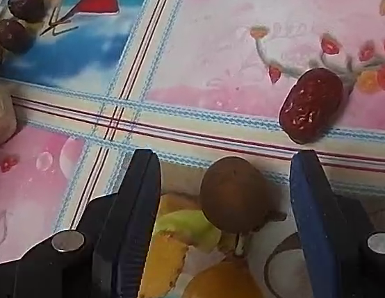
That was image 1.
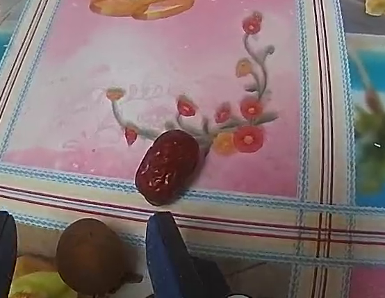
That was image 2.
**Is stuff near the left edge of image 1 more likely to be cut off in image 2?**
Yes

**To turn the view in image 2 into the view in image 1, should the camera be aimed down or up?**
Down

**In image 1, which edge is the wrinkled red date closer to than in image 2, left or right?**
Right

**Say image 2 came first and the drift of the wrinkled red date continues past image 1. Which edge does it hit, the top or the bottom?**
The top

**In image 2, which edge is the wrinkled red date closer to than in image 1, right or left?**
Left

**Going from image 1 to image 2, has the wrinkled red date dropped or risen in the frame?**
Dropped

